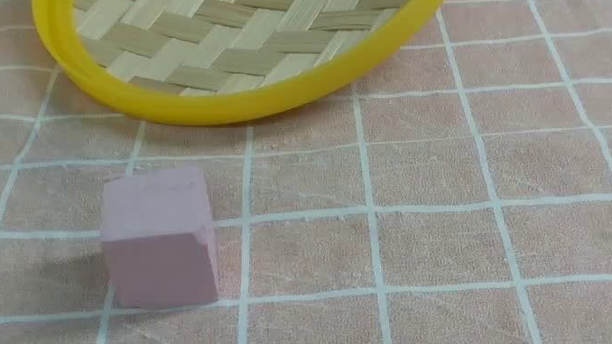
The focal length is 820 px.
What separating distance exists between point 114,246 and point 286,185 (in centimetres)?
8.9

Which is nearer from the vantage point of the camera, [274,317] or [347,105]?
[274,317]

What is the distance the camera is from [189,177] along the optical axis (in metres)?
0.282

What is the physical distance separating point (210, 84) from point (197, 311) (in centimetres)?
13.8

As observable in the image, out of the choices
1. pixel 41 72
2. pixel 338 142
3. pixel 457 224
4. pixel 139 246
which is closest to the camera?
pixel 139 246

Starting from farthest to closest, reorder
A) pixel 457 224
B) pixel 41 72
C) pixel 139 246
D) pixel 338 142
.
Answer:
pixel 41 72, pixel 338 142, pixel 457 224, pixel 139 246

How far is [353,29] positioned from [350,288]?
14.5 cm

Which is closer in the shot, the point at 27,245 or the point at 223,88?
the point at 27,245

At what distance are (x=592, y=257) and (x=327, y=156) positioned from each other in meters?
0.113

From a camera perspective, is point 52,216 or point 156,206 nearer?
point 156,206

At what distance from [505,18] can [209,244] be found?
22.7 cm

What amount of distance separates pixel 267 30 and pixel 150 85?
0.064 m

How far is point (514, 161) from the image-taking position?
0.335 metres

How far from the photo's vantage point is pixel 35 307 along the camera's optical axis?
288 mm

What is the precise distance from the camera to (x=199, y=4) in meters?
0.430

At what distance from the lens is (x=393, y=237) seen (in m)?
0.304

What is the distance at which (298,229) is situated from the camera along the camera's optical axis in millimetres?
311

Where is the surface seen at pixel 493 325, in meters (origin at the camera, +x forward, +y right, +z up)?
(0.269, 0.062, -0.051)

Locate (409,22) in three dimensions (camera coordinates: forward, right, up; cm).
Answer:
(36.7, 4.6, 6.6)

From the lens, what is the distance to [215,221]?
0.317 metres

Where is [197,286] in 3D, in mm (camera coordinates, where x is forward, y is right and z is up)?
(278, -37, -39)

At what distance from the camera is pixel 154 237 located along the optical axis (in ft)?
0.858

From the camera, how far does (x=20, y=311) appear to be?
286mm
